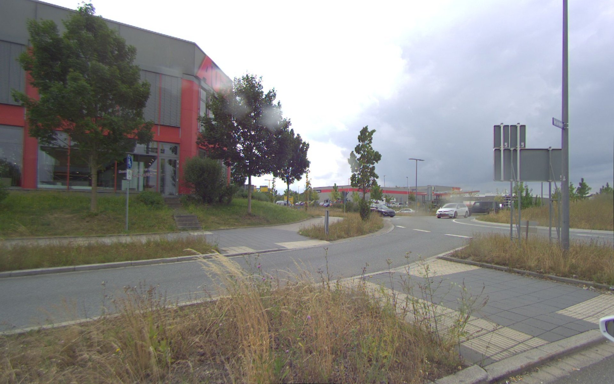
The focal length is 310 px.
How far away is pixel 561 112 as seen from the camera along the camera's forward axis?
7.30 meters

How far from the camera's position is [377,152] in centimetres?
2028

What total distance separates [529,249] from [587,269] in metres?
1.51

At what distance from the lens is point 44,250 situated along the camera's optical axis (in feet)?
23.9

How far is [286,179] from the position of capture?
32.6 m

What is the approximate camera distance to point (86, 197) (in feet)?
56.2

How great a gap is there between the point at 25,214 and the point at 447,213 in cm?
3029

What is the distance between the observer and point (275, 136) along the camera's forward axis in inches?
725

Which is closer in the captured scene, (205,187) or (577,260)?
(577,260)

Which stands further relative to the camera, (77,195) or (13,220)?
(77,195)

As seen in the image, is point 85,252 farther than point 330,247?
No

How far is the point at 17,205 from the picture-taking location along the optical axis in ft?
45.0

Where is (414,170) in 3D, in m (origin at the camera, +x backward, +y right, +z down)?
(-39.84, 13.30, -2.85)

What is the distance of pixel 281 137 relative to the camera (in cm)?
1790

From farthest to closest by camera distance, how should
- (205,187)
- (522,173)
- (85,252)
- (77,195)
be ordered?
(205,187) → (77,195) → (522,173) → (85,252)

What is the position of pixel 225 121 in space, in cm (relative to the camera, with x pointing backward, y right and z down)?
(-1643, -439, -364)

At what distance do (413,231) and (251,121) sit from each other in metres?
9.70

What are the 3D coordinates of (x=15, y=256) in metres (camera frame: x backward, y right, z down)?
(-6.76, -6.30, 1.27)

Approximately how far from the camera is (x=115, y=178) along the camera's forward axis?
23.0 meters

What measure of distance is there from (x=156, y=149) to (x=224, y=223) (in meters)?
9.40

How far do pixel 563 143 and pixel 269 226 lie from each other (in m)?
12.0

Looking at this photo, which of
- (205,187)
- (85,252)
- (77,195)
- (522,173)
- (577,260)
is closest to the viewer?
(577,260)

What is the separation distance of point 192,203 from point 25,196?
774 cm
